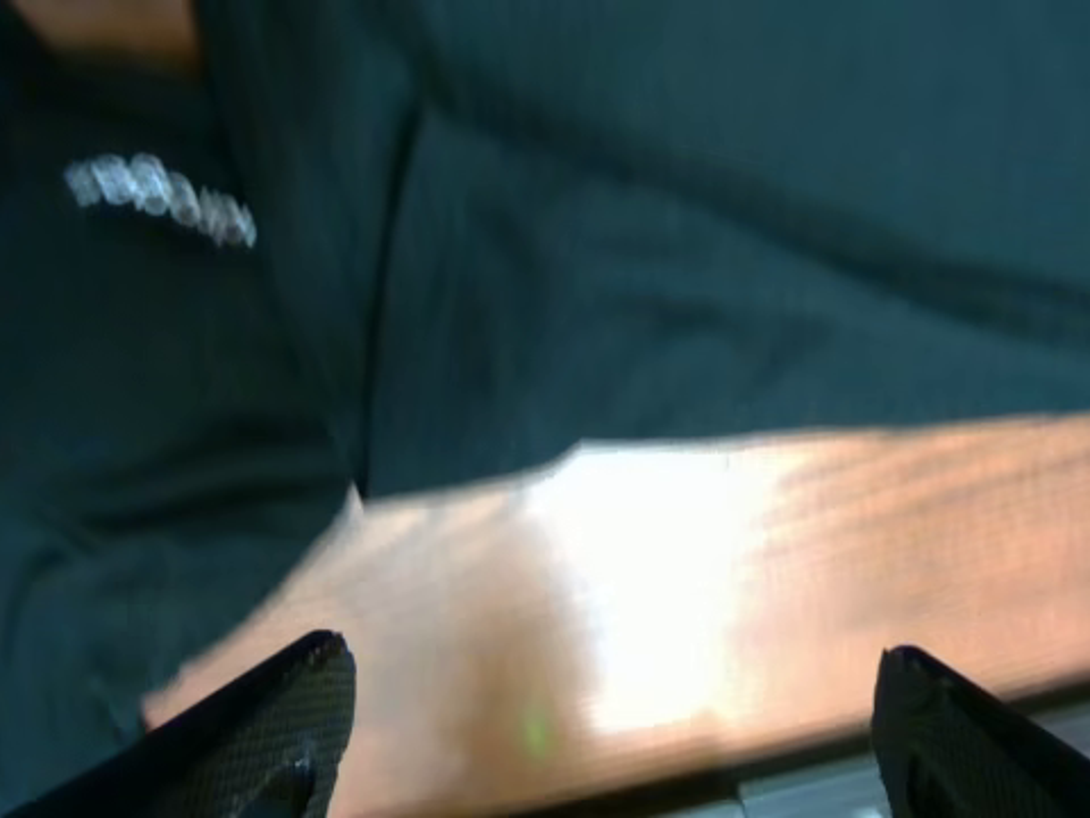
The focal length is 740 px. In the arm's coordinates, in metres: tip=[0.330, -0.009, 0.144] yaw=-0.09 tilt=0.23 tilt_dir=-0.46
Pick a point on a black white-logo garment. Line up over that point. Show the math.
Black white-logo garment: at (110, 180)
Spot straight below the gripper: (514, 276)
Offset right in the image ≈ -0.093 m
Offset up in the image ≈ 0.035 m
Image right, in the arm's axes = (cos(yaw), sin(yaw)) = (cos(-0.09), sin(-0.09)) = (0.996, -0.090)
Image up, in the arm's axes = (-sin(yaw), cos(yaw)) = (0.090, 0.996)
Move = offset right × image right + offset up × image up = -0.093 × (0.996, -0.090) + 0.035 × (0.090, 0.996) = (-0.089, 0.043) m
Goal = tip + move = (0.330, -0.009) + (-0.089, 0.043) = (0.241, 0.034) m
Length of the move = √((-0.089)² + 0.043²) = 0.099 m
Lined up before the move (within 0.02 m)? 0.099 ≥ 0.02, so no
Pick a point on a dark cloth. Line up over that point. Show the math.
Dark cloth: at (650, 219)
Spot straight below the gripper: (514, 276)
Offset right in the image ≈ 0.042 m
Offset up in the image ≈ 0.014 m
Image right, in the arm's axes = (cos(yaw), sin(yaw)) = (cos(-0.09), sin(-0.09)) = (0.996, -0.090)
Image up, in the arm's axes = (-sin(yaw), cos(yaw)) = (0.090, 0.996)
Move = offset right × image right + offset up × image up = 0.042 × (0.996, -0.090) + 0.014 × (0.090, 0.996) = (0.043, 0.010) m
Goal = tip + move = (0.330, -0.009) + (0.043, 0.010) = (0.373, 0.001) m
Length of the move = √(0.043² + 0.010²) = 0.044 m
Lined up before the move (within 0.02 m)? 0.044 ≥ 0.02, so no
